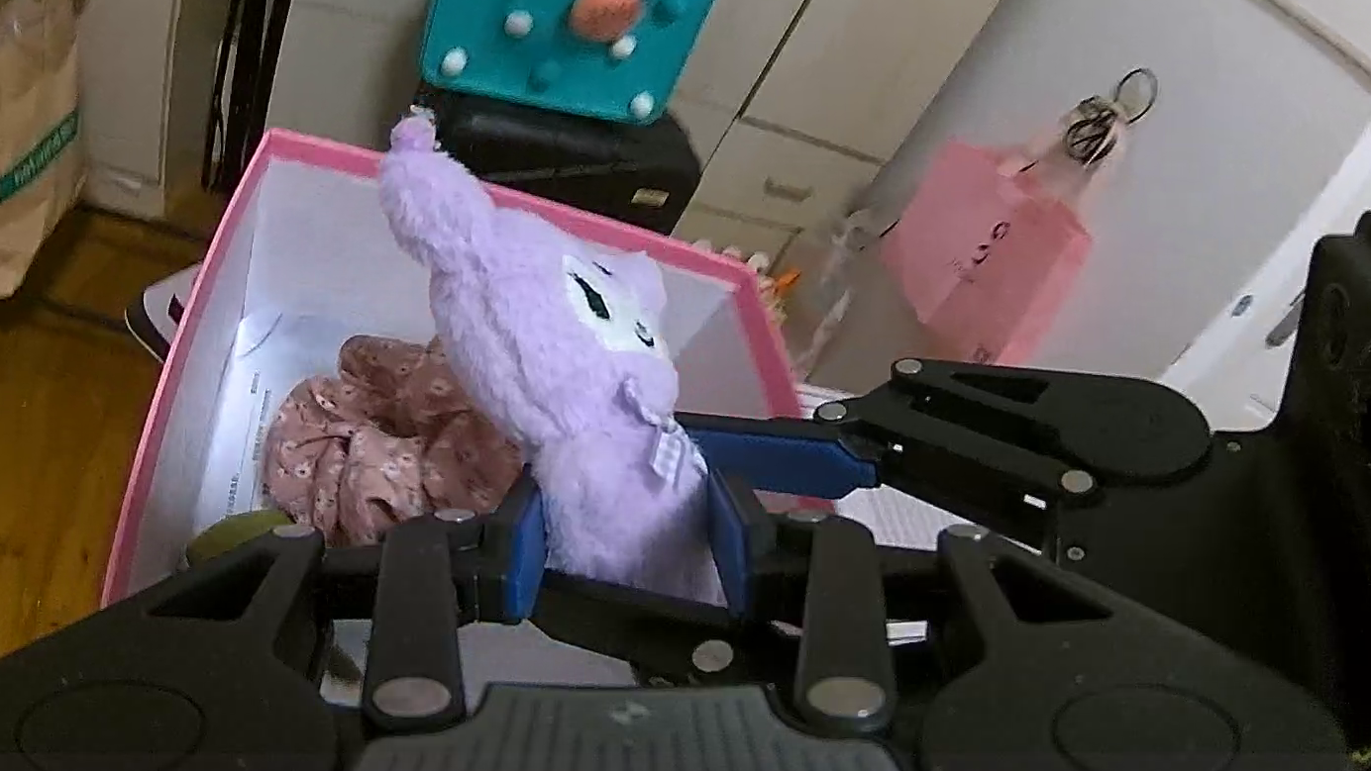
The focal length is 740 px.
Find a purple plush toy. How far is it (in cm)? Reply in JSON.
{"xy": [547, 328], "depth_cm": 14.8}
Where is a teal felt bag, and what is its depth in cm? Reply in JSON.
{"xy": [514, 28], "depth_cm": 73.0}
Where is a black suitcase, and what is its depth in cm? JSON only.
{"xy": [635, 175], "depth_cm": 88.4}
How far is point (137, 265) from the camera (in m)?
1.022
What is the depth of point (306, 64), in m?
0.880
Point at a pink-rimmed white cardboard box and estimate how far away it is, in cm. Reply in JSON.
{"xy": [305, 265], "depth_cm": 27.5}
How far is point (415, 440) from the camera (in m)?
0.208
